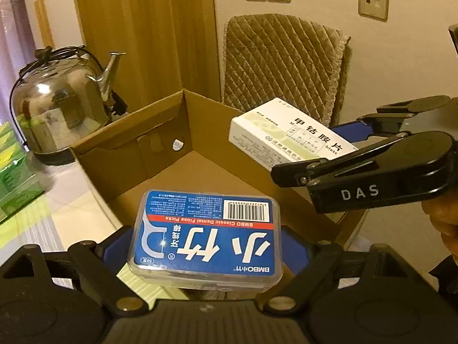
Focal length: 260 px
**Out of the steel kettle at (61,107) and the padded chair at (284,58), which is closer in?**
the steel kettle

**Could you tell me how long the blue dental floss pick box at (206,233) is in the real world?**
8.0 cm

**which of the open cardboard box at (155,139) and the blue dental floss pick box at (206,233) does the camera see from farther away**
the open cardboard box

